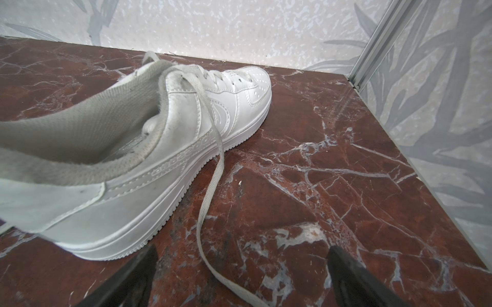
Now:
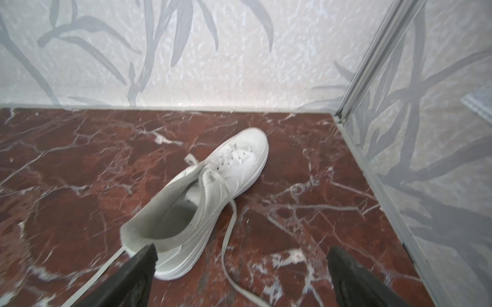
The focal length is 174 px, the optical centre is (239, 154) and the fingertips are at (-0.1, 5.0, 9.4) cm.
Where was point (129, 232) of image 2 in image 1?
out of view
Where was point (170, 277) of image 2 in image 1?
[99, 256]
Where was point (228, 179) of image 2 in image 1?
[212, 103]
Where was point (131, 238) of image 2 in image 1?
out of view
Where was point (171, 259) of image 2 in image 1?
[84, 213]
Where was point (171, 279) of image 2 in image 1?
[102, 259]
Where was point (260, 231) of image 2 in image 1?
[258, 197]
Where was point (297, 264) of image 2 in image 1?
[314, 245]
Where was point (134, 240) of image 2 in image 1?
out of view
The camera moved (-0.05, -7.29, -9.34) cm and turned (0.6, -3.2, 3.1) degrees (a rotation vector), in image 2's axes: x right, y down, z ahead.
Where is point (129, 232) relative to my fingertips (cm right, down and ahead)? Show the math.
In image 1: out of view, so can't triangulate
Depth: about 16.8 cm
Right of the camera: about -10.7 cm
Down from the camera: about 7.0 cm
Offset = (right, down, depth) - fingertips = (-10.7, 7.0, 16.8) - (-0.1, 5.0, 9.4) = (-10.6, 2.0, 7.4) cm
Between the fingers? no
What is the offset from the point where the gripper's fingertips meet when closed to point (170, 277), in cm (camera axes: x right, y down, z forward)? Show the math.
In image 1: (99, 256)
Lens distortion: small
Without the rotation = (99, 256) rotated by (-0.6, 3.2, -3.1) degrees = (119, 261)
Disparity in x = 119 - 170 = -51 px
Pixels from centre = 119 - 239 = -120 px
Depth = (focal length * move right - pixels from centre * move ahead) / disparity = (174 * (-0.05) - (-120) * (-9.34)) / (-51) = (-8.7 - 1120.8) / (-51) = -1129.5 / (-51) = 22.1 cm
Right of the camera: about -8.9 cm
Down from the camera: about 14.7 cm
Offset = (right, down, depth) - fingertips = (-8.9, 14.7, 22.1) - (-0.1, 5.0, 9.4) = (-8.8, 9.7, 12.7) cm
Between the fingers? no
